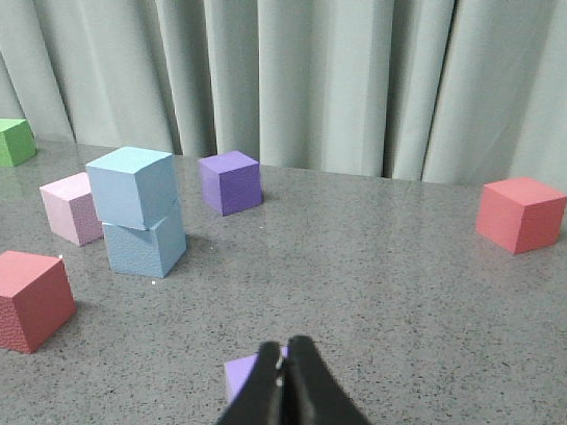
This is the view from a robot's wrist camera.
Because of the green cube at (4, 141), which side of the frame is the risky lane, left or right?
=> Left
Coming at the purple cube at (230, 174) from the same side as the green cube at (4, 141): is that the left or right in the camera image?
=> Left
